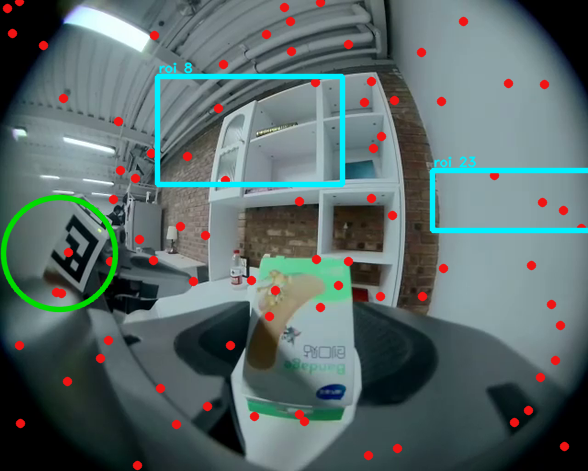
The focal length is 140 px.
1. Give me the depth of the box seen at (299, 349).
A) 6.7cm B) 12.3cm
A)
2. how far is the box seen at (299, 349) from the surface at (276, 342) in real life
1.5cm
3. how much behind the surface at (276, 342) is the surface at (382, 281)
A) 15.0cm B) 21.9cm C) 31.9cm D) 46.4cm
D)
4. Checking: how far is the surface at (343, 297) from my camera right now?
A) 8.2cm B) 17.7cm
A)
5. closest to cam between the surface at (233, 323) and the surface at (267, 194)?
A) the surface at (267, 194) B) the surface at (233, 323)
B)
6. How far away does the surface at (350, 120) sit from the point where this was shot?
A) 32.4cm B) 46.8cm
B)
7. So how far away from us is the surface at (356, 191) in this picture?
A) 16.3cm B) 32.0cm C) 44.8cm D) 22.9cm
C)
